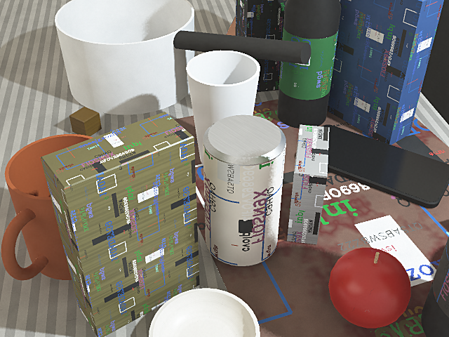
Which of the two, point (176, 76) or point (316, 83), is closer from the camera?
point (316, 83)

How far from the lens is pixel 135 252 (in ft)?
1.347

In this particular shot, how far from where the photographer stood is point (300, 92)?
0.635m

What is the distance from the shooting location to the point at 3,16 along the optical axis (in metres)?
0.912

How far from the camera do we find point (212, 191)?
1.490ft

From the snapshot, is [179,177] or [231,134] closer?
[179,177]

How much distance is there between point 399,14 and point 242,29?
0.681 feet

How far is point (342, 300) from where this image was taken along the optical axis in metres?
0.426

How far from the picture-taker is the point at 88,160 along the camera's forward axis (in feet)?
1.190

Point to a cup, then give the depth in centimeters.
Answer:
(217, 96), 53.2 centimeters

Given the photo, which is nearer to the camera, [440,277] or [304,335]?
[440,277]

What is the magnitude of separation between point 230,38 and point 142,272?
294 mm

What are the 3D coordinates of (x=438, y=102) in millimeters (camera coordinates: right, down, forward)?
(517, -159, 1359)

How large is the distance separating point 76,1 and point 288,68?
30.1cm

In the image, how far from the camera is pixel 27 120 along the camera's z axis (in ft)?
2.225

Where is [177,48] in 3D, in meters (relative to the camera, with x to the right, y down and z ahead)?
(-0.055, -0.141, 0.659)

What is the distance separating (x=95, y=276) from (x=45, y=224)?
0.075 metres

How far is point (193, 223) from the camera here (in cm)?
43.3

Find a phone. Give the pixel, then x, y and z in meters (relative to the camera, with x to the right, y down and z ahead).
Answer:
(386, 167), at (0.172, -0.001, 0.596)
